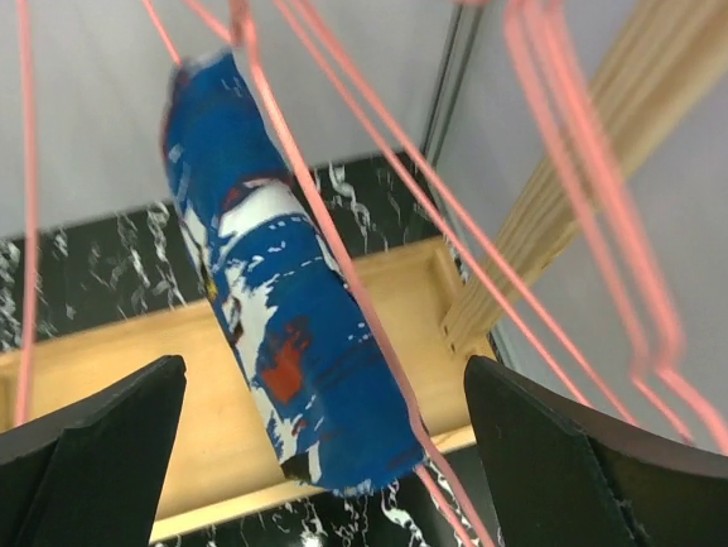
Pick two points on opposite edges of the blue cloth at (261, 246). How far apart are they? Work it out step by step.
Real size ≈ 25.0 cm
Opposite edges: (183, 67), (368, 491)
Apparent size = √((368 − 183)² + (491 − 67)²) = 463 px
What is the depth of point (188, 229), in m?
0.334
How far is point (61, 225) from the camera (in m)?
0.674
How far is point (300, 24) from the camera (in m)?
0.492
